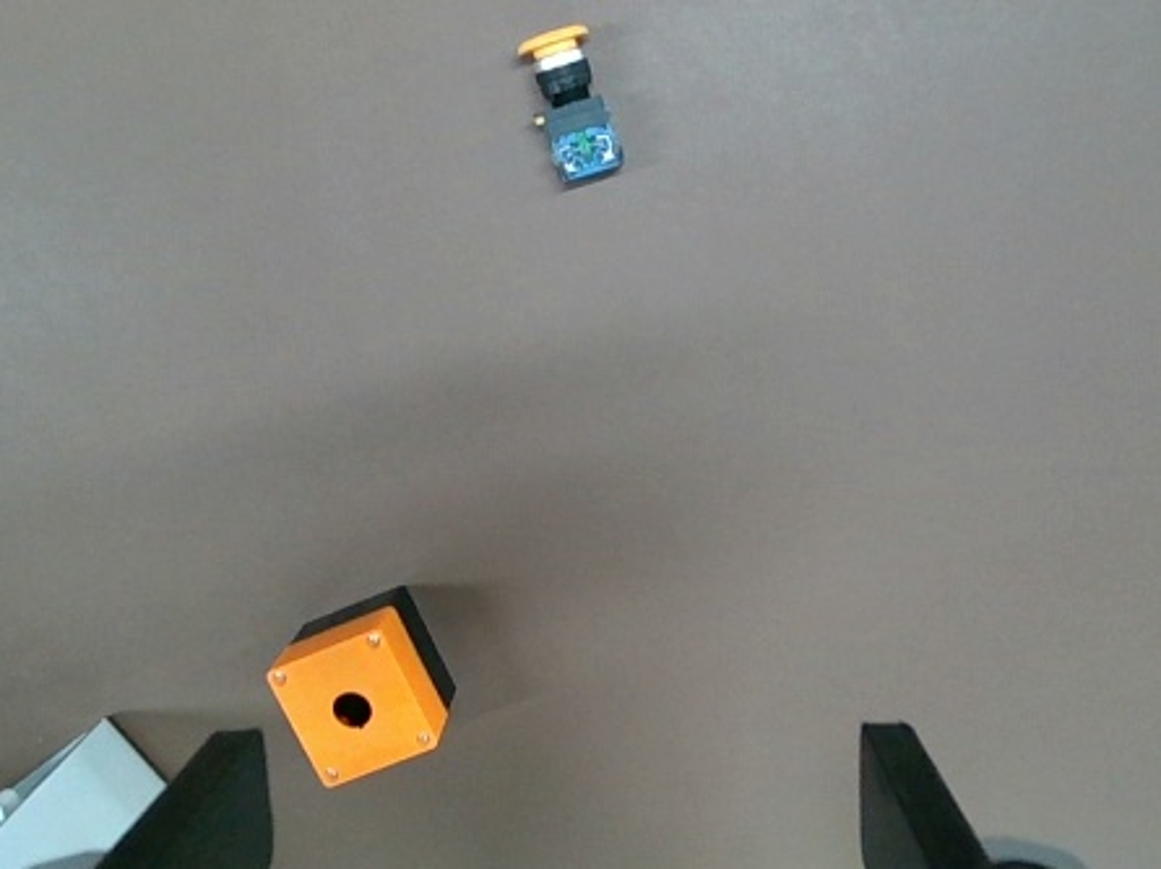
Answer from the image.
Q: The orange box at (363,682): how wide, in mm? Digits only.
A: 89
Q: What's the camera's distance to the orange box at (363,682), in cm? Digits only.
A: 55.0
